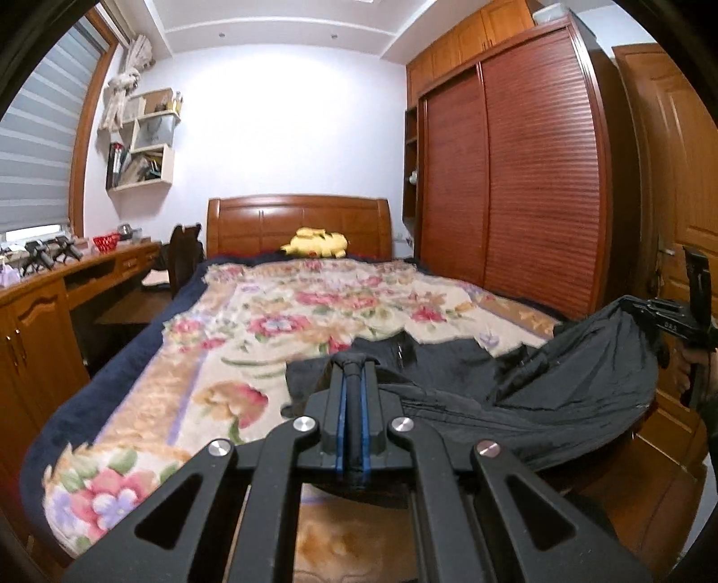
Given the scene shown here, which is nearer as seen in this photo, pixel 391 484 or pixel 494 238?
pixel 391 484

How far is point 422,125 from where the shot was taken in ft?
5.731

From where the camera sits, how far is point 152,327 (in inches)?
29.63

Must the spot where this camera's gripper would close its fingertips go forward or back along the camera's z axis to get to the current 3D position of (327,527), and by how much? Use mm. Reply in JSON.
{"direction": "forward", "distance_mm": 109}

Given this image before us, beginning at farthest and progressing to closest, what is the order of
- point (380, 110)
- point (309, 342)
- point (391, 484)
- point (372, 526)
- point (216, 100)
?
point (380, 110), point (216, 100), point (309, 342), point (372, 526), point (391, 484)

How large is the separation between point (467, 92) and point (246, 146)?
5.450 ft

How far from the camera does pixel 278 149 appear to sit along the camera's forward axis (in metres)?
1.912

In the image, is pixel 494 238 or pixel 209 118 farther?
pixel 209 118

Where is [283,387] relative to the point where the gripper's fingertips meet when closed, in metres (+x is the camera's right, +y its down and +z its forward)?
(-0.156, 0.154, 0.417)

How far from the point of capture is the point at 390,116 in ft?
6.874

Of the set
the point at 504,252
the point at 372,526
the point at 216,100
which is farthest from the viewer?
the point at 216,100

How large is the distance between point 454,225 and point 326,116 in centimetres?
142.0

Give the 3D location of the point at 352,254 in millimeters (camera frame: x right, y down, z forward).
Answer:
(-31, -319, 2006)

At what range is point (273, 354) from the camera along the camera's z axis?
2.243 feet

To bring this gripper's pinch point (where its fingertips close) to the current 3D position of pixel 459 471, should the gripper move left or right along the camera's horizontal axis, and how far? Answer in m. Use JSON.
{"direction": "right", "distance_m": 0.029}

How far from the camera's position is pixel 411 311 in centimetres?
104.5

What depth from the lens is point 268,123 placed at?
1822 millimetres

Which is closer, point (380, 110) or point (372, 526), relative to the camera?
point (372, 526)

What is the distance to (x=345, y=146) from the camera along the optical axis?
2.071 m

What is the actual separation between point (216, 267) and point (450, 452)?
1797 mm

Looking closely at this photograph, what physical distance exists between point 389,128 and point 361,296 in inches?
69.11

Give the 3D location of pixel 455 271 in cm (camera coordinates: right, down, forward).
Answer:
(61.4, -16.6, 164.0)

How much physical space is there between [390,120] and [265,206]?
1.357m

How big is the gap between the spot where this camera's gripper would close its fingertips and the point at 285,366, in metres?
0.546

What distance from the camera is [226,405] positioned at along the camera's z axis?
462mm

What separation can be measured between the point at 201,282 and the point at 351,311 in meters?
0.903

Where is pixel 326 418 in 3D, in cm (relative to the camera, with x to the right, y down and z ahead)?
(-1.0, 3.9, 8.2)
